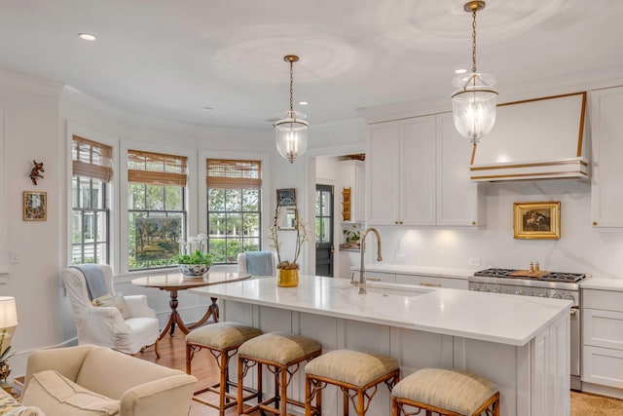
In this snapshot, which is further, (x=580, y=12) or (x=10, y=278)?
(x=10, y=278)

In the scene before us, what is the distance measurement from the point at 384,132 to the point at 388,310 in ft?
9.77

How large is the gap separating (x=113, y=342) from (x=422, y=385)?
311cm

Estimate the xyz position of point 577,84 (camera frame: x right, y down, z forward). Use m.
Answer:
(2.31, -1.07, 4.08)

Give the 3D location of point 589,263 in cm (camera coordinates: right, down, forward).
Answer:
(251, 50, 425)

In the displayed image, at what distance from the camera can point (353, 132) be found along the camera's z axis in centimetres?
588

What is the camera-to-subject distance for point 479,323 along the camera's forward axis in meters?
2.32

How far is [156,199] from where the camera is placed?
236 inches

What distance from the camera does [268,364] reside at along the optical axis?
9.45 ft

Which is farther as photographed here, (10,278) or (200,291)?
(10,278)

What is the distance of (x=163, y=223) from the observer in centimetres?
606

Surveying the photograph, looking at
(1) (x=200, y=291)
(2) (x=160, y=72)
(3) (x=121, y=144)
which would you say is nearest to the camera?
(1) (x=200, y=291)

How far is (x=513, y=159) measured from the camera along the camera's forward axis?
4.23 metres

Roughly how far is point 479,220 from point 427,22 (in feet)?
7.58

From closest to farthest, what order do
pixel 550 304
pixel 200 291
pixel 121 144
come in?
pixel 550 304 → pixel 200 291 → pixel 121 144

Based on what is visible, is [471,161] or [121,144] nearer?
[471,161]

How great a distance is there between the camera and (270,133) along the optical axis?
6.70 m

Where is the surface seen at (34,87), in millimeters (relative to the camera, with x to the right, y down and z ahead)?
(-2505, -1092, 4254)

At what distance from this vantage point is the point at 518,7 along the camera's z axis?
9.07ft

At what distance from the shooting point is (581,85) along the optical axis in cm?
407

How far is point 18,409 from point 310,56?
2931mm

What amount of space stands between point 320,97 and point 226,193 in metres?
2.42

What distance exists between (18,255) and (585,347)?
16.0ft
